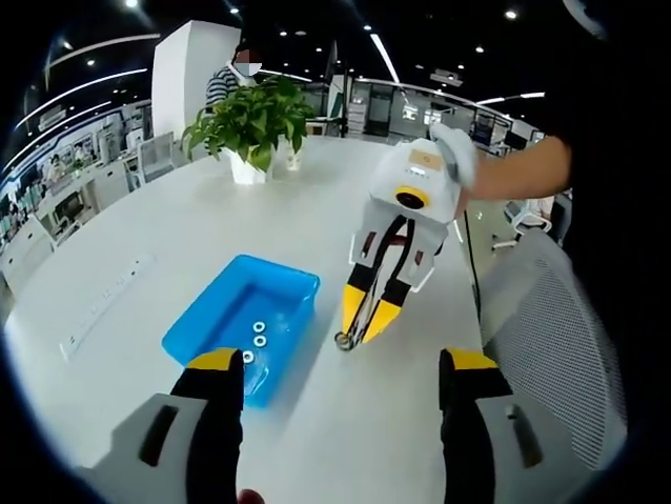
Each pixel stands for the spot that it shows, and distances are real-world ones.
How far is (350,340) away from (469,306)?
219 mm

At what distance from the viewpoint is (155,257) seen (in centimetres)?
33.2

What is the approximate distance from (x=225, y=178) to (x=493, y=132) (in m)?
6.296

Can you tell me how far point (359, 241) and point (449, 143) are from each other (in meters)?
0.121

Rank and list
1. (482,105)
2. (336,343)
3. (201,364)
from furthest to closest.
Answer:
(482,105)
(336,343)
(201,364)

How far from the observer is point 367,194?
0.631m

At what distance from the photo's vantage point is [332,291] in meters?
0.316

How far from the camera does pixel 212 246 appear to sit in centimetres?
37.5

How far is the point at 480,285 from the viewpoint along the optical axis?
33.4 centimetres

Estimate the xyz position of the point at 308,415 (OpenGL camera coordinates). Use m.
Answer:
(-0.027, -0.161, -0.175)

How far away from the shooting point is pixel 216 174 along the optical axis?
734 millimetres

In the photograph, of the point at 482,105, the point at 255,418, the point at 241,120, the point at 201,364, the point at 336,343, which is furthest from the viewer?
the point at 482,105

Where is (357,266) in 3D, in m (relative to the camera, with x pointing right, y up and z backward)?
(0.020, -0.014, -0.206)

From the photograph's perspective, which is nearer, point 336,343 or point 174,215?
point 336,343

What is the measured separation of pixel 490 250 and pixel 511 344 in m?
2.087

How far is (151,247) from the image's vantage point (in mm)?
353

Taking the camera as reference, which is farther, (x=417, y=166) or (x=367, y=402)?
(x=367, y=402)

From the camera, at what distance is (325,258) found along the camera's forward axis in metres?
0.378

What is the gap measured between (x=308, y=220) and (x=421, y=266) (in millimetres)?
327

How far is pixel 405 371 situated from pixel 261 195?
542 millimetres

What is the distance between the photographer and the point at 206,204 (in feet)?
1.705

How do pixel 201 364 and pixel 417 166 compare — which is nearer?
pixel 201 364

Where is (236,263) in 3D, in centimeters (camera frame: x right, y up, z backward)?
(-13.3, -1.5, -27.5)
